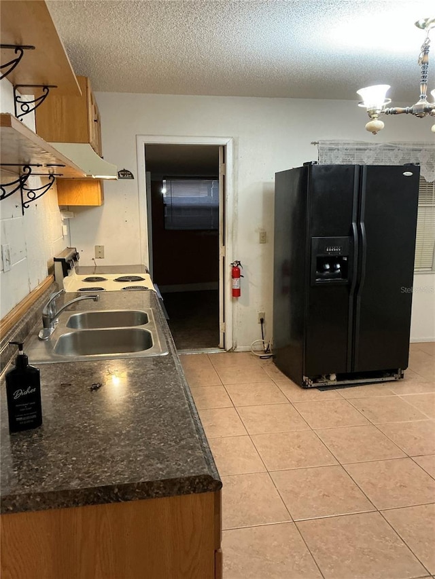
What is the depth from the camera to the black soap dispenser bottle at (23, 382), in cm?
102.5
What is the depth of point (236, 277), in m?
4.141
